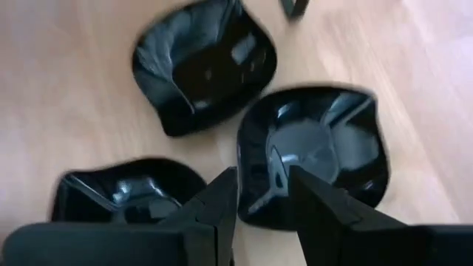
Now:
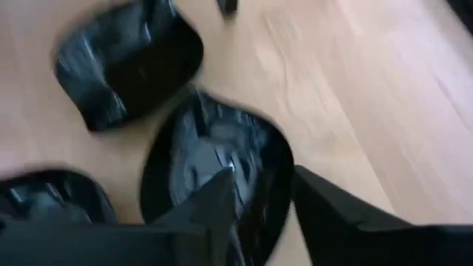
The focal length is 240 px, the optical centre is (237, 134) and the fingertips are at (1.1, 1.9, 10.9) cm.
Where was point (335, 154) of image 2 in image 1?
[403, 168]
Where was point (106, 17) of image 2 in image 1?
[181, 14]
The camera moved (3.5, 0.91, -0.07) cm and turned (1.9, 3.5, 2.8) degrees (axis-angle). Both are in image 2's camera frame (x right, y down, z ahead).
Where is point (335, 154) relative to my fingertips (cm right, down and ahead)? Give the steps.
Same point in image 1: (403, 168)
Lens distortion: small
Corrected for the turn = (403, 168) rotated by (-1.9, -3.5, -2.8) degrees = (384, 167)
Disparity in x = 384 − 335 = 49 px
Pixels from centre = 384 − 237 = 147 px
Depth = (focal length × move right − pixels from centre × move ahead) ÷ disparity = (240 × 3.5 − 147 × (-0.07)) ÷ 49 = (840 − (-10.29)) ÷ 49 = 850.29 ÷ 49 = 17.4 cm
Right of the camera = (x − centre x) × depth ÷ focal length = (335 − 237) × 17.4 ÷ 240 = 7.1 cm
Down from the camera = (y − centre y) × depth ÷ focal length = (154 − 134) × 17.4 ÷ 240 = 1.4 cm
From the fingertips = (right, down, depth) − fingertips = (7.1, 1.4, 17.4) − (1.1, 1.9, 10.9) = (6.0, -0.5, 6.5) cm
Is that point where the fingertips would close? no
